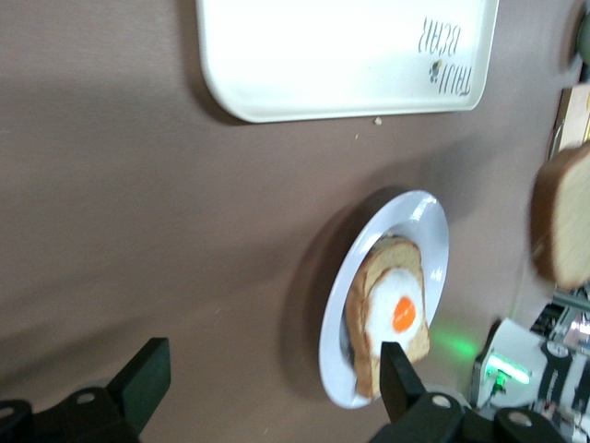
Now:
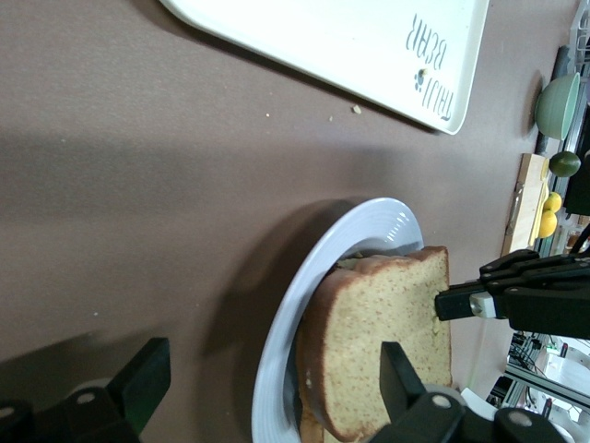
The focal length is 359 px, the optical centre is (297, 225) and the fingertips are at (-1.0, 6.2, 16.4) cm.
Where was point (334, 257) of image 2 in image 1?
[369, 246]
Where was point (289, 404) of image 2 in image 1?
[345, 348]
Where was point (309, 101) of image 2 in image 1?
[336, 132]
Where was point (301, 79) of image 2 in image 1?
[325, 119]
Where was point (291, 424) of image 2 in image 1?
[348, 362]
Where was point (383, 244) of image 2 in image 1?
[411, 225]
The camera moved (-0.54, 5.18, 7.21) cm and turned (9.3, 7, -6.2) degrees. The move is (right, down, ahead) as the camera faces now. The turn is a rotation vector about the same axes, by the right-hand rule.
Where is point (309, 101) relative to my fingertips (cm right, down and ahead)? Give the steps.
Same point in image 1: (336, 132)
Lens distortion: small
Without the rotation = (336, 132) rotated by (-9.3, -7, 6.2) degrees = (298, 195)
Shift in y = 195 - 101 = 94 px
Pixels from centre = 195 - 225 = -30 px
Depth = (focal length * move down - pixels from centre * move ahead) / shift = (359 * 5.18 - (-30) * 7.21) / 94 = (1859.62 - (-216.3)) / 94 = 2075.92 / 94 = 22.1 cm
Right of the camera = (x - centre x) * depth / focal length = (309 - 297) * 22.1 / 359 = 0.7 cm
Down from the camera = (y - centre y) * depth / focal length = (101 - 225) * 22.1 / 359 = -7.6 cm
From the fingertips = (right, down, depth) - fingertips = (0.7, -7.6, 22.1) - (-1.0, 6.2, 16.4) = (1.7, -13.8, 5.7) cm
Would closing now pinch that exact spot? no
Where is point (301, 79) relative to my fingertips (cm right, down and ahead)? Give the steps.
Same point in image 1: (325, 119)
Lens distortion: small
Without the rotation = (325, 119) rotated by (-9.3, -7, 6.2) degrees = (289, 181)
Shift in y = 181 - 79 = 102 px
Pixels from centre = 181 - 225 = -44 px
Depth = (focal length * move down - pixels from centre * move ahead) / shift = (359 * 5.18 - (-44) * 7.21) / 102 = (1859.62 - (-317.24)) / 102 = 2176.86 / 102 = 21.3 cm
Right of the camera = (x - centre x) * depth / focal length = (301 - 297) * 21.3 / 359 = 0.2 cm
Down from the camera = (y - centre y) * depth / focal length = (79 - 225) * 21.3 / 359 = -8.7 cm
From the fingertips = (right, down, depth) - fingertips = (0.2, -8.7, 21.3) - (-1.0, 6.2, 16.4) = (1.2, -14.9, 4.9) cm
Would closing now pinch that exact spot? no
